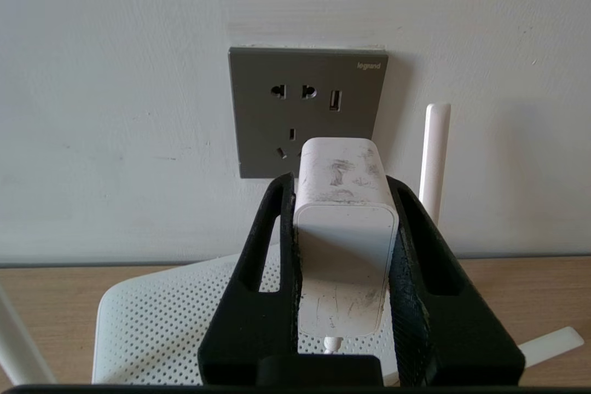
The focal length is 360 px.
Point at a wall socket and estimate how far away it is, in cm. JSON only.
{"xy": [264, 120], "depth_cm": 22.1}
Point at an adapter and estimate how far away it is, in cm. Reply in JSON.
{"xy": [343, 219], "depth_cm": 9.6}
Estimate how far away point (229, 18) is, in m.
0.188
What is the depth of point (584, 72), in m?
0.223
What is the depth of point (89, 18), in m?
0.186
